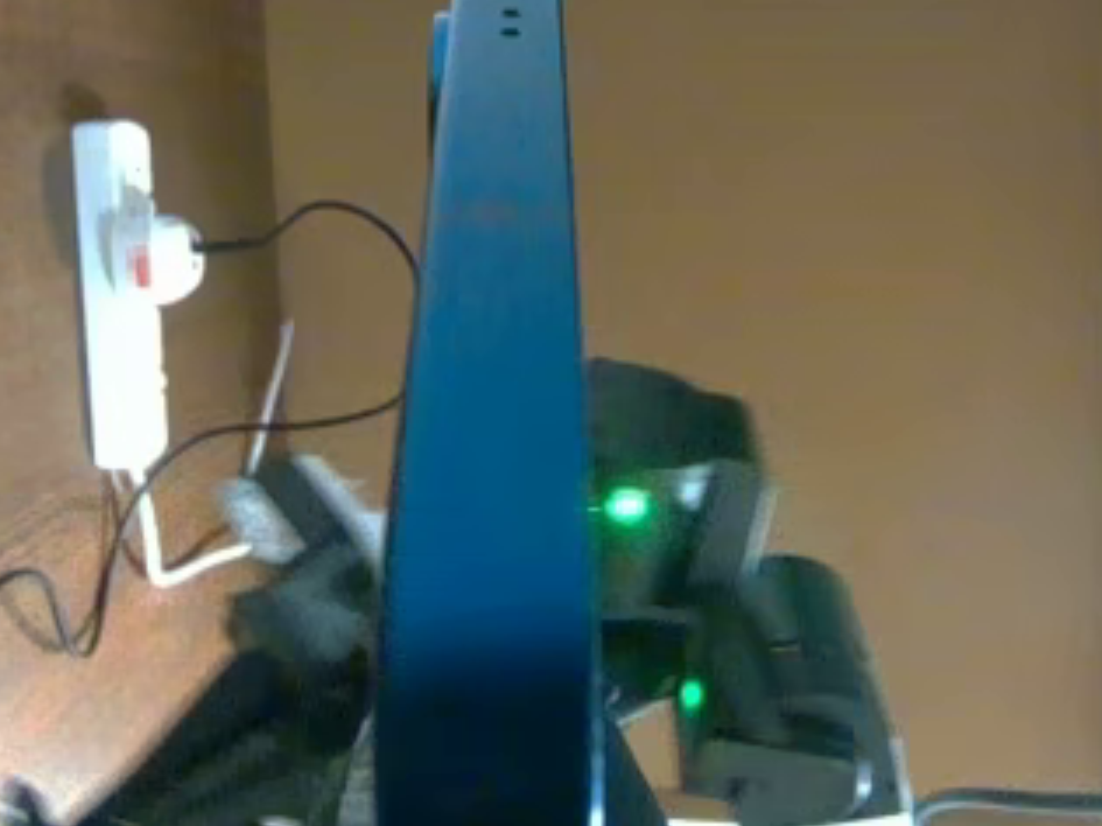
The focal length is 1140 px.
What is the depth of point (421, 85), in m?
1.04
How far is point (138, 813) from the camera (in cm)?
28.8
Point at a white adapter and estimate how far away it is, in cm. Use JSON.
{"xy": [141, 264], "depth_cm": 64.4}
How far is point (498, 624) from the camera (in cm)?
6.7
